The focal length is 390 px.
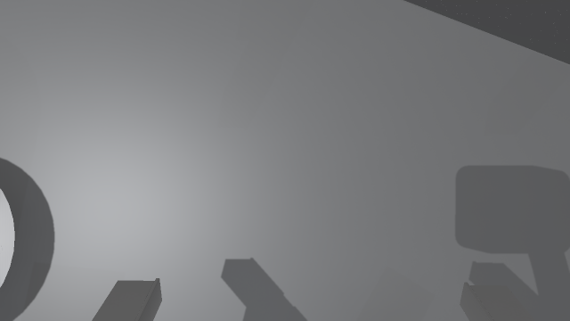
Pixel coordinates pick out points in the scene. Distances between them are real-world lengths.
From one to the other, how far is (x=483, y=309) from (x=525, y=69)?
0.140 metres

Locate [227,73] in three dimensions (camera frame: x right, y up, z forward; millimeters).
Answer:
(-30, 46, 204)

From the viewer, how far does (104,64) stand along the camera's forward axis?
0.205 m

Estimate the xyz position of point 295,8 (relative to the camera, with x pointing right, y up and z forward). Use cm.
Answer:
(0.6, 8.2, 20.8)

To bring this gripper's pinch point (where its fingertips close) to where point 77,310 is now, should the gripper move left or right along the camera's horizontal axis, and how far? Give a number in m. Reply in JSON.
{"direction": "left", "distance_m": 0.111}

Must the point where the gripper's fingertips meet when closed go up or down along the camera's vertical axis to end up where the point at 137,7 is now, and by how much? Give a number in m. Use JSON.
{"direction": "up", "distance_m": 0.129}

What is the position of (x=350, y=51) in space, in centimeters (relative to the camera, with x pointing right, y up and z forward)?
(3.5, 5.8, 20.5)

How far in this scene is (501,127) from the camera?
0.654 feet

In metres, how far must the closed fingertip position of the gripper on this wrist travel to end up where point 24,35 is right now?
0.200

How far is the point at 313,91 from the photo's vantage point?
0.202 meters

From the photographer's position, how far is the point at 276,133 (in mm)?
200

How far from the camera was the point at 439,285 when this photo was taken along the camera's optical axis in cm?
19.0

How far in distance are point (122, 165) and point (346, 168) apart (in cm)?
11.5

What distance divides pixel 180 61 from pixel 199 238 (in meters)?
0.093

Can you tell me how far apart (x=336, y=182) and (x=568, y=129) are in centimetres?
12.3

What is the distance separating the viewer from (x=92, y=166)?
0.198 metres

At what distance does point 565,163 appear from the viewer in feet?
0.646

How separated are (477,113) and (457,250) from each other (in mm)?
71

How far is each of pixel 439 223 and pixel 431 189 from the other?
0.057 feet

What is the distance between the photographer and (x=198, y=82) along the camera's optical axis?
0.203 meters

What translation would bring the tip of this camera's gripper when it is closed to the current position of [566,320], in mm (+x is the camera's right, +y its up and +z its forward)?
(127, -31, 51)

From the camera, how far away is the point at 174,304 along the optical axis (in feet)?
0.623
